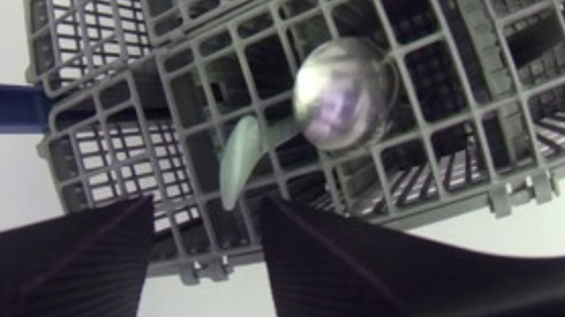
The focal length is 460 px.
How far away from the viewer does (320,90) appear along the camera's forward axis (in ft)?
0.326

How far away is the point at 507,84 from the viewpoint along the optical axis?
109mm

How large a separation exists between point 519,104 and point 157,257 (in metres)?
0.126

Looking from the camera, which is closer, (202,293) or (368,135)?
(368,135)

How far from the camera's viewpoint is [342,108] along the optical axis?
4.02 inches

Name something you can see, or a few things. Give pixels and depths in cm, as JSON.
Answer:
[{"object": "pale handle", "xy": [236, 157], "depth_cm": 11.8}]

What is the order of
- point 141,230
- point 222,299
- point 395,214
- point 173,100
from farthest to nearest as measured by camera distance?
point 222,299, point 173,100, point 395,214, point 141,230

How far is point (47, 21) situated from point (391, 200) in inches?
6.13

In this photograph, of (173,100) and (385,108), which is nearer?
(385,108)

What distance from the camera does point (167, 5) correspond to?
14.5 cm

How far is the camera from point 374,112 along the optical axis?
0.108 meters

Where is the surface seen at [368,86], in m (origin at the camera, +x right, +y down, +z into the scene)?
(0.020, -0.016, 0.104)

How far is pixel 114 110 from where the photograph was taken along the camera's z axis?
154 millimetres

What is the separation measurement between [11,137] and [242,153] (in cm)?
34.4

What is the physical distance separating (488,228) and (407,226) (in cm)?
12.8

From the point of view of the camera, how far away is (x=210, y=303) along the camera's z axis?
29.8 cm

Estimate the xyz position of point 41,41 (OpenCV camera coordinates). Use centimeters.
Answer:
(-10.2, -4.8, 17.3)

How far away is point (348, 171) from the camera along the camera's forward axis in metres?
0.134
